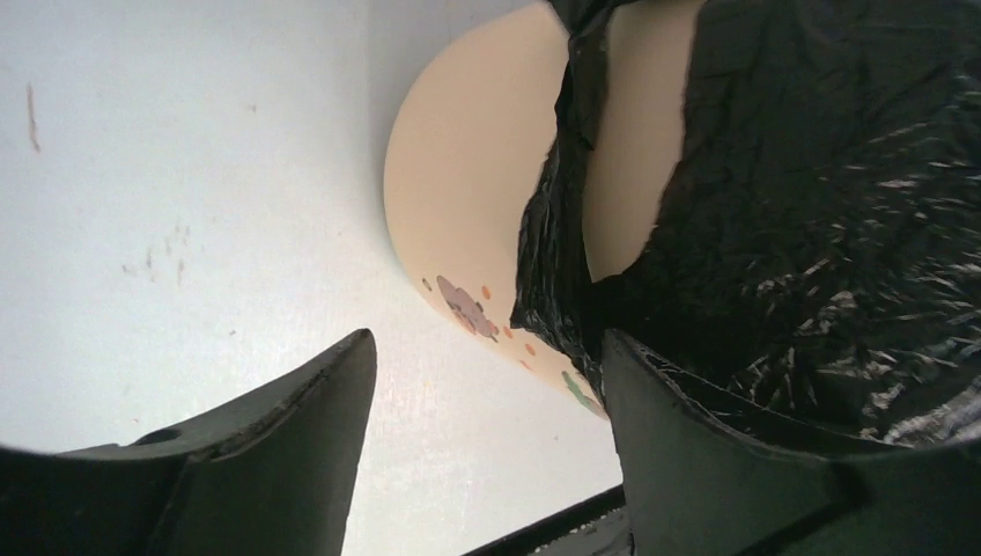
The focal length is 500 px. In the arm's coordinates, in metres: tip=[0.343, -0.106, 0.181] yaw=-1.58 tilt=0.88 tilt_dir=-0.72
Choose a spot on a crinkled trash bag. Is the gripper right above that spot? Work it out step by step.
Crinkled trash bag: at (798, 289)
Spot straight below the gripper: (301, 252)
Error right in the picture ≈ 0.045 m
Error up in the picture ≈ 0.021 m (as if seen from straight overhead; perspective puts the point's pixel below the landing spot)
Picture right, in the arm's axes = (cos(yaw), sin(yaw)) = (cos(-1.58), sin(-1.58)) = (-0.009, -1.000)
Picture up, in the arm's axes = (-sin(yaw), cos(yaw)) = (1.000, -0.009)
Move = error right · picture right + error up · picture up = 0.045 · (-0.009, -1.000) + 0.021 · (1.000, -0.009) = (0.021, -0.045) m
Target = tip + move = (0.343, -0.106) + (0.021, -0.045) = (0.364, -0.151) m
Distance to move = √(0.021² + (-0.045)²) = 0.050 m
Lined up (within 0.02 m)? 0.050 ≥ 0.02, so no
